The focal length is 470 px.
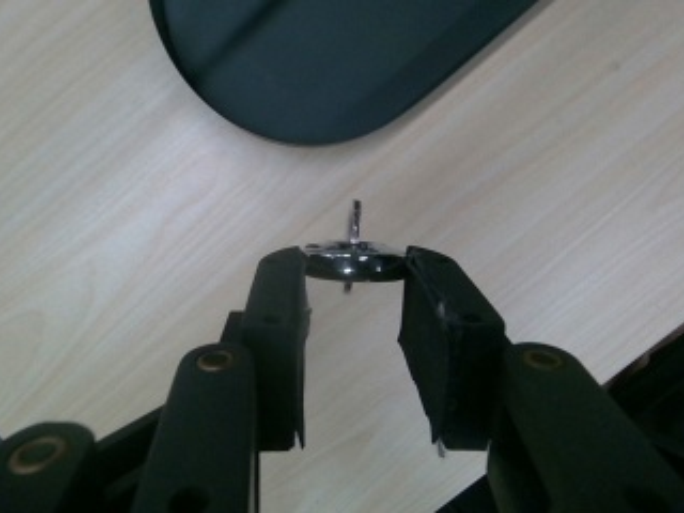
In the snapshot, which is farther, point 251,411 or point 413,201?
point 413,201

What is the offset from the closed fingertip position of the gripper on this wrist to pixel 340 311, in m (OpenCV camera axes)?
(-0.003, 0.024, 0.153)

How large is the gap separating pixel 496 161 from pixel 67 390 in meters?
0.277

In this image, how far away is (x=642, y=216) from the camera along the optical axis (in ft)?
0.915

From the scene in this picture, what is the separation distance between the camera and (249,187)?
250 mm

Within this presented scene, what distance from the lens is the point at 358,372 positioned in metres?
0.274

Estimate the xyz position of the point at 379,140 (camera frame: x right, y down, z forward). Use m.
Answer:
(0.020, -0.063, 0.255)

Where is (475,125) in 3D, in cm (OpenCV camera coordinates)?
(7.3, -7.2, 25.9)

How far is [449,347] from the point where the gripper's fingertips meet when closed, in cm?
4.0

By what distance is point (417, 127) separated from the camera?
256 millimetres

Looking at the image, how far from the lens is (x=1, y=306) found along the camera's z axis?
245 mm

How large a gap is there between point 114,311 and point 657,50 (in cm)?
33.3

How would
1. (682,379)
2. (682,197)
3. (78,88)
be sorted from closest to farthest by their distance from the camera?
(78,88) → (682,197) → (682,379)

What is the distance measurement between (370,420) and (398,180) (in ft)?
0.467

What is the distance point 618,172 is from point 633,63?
0.059 metres

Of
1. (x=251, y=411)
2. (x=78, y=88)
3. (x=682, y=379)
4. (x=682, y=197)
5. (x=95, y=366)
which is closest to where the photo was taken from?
(x=251, y=411)

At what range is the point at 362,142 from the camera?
25.4 cm

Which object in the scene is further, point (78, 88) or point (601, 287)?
point (601, 287)

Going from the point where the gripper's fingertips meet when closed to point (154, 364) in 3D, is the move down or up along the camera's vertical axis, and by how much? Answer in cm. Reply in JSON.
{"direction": "down", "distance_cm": 5.5}

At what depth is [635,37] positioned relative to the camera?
262 mm

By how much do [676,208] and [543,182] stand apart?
8.2 centimetres

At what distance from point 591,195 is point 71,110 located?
290 millimetres

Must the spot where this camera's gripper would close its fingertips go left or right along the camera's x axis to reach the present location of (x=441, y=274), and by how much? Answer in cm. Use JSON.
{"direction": "right", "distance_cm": 1.8}

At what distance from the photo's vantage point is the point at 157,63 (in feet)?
0.772

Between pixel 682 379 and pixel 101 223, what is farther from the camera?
pixel 682 379

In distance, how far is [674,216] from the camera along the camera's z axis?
281mm

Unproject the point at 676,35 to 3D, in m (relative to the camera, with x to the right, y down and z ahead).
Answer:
(0.182, -0.121, 0.265)
